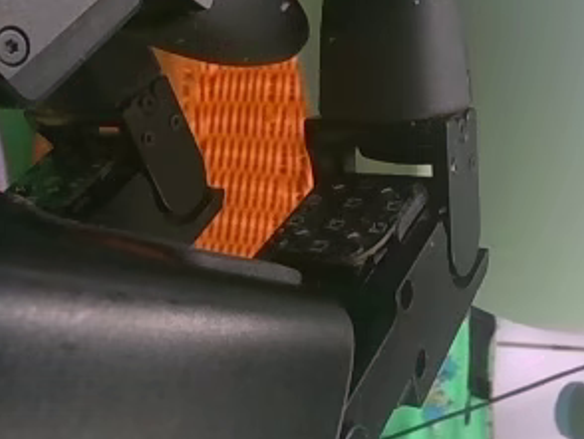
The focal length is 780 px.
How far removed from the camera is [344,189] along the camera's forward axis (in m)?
0.138

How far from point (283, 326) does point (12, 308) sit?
31mm

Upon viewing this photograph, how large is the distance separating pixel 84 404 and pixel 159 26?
73 millimetres

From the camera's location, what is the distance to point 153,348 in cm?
7.4

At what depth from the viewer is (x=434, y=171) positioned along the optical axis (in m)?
0.132

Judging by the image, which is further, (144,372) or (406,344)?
(406,344)

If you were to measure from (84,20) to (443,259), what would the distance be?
71 millimetres

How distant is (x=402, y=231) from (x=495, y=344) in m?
1.755

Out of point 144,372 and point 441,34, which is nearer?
point 144,372

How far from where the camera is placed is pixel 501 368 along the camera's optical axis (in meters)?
1.779

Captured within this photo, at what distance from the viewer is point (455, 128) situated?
0.427 feet

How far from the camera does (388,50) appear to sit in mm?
125

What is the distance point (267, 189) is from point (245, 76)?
80 mm

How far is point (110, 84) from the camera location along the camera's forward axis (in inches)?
5.69

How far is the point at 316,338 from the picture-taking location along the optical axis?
0.092m

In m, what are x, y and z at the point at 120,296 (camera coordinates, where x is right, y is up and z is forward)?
(-0.015, -0.007, 0.073)

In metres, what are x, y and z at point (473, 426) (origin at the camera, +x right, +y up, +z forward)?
(0.298, -0.335, 1.278)

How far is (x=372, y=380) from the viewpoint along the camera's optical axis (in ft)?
0.375

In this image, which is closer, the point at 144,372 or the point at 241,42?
the point at 144,372

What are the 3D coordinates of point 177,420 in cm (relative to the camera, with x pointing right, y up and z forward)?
(-1.1, -1.9, 7.7)
